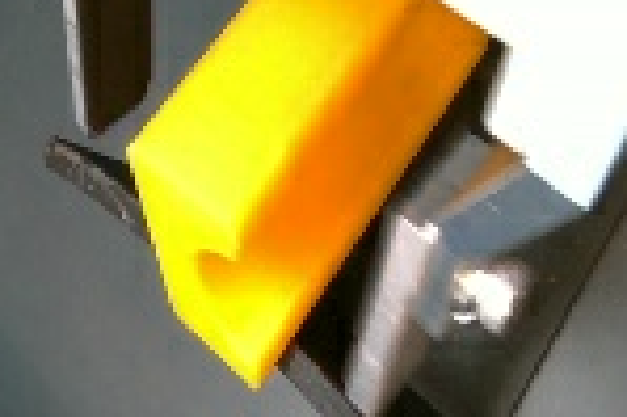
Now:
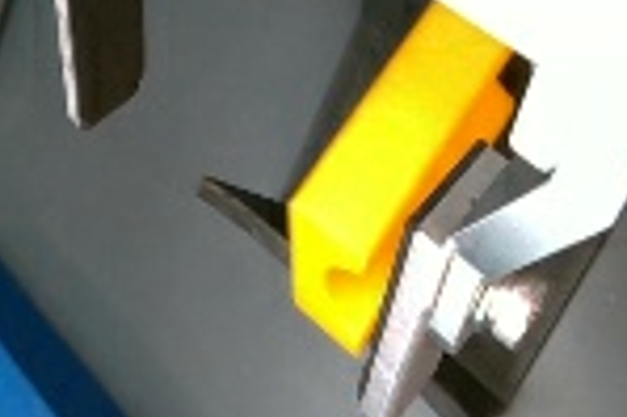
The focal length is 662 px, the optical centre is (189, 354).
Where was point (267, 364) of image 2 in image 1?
[178, 399]
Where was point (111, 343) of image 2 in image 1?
[0, 373]
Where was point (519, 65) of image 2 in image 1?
out of view
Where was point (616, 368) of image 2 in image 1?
out of view
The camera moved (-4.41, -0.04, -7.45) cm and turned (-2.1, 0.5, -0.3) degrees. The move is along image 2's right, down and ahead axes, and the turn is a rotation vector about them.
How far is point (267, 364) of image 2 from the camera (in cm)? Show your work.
Match in image 1: (178, 399)
Lens distortion: small, but non-square pixels can throw off triangulation
Depth: about 32.2 cm
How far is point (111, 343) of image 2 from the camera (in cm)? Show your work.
Match in image 1: (0, 373)
Lens distortion: small
Corrected for the turn = (0, 373) rotated by (2.1, -0.5, 0.3) degrees = (-6, 348)
Disparity in x = -6 - 111 = -117 px
Pixels from centre = -6 - 189 = -195 px
Depth = (focal length * move right - pixels from centre * move ahead) / disparity = (662 * (-4.41) - (-195) * (-7.45)) / (-117) = (-2919.42 - 1452.75) / (-117) = -4372.17 / (-117) = 37.4 cm
